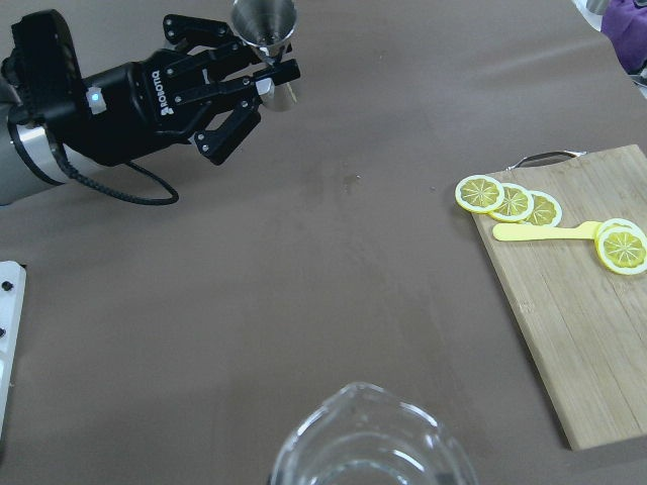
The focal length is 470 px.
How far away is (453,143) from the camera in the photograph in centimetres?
65.6

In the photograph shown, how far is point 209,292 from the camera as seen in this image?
0.564 m

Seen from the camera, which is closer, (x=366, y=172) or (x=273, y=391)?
(x=273, y=391)

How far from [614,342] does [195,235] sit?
497mm

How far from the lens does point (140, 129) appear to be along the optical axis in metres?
0.383

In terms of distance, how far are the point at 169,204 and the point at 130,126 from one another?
0.862 feet

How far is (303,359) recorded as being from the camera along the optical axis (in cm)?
51.6

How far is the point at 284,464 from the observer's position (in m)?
0.453

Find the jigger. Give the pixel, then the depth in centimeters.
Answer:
(265,20), 37.3 centimeters

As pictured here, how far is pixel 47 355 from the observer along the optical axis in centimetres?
53.7

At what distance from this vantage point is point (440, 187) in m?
0.621

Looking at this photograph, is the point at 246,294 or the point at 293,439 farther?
the point at 246,294

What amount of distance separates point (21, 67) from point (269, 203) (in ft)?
1.066

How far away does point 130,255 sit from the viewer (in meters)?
0.598

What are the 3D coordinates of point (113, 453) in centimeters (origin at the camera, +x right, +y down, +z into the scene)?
(-21.6, 21.8, 47.8)

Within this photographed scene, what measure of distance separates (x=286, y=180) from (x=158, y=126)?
0.895 feet

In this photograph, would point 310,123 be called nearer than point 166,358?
No

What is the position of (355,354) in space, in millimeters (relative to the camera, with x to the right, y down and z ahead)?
(34, 125, 514)
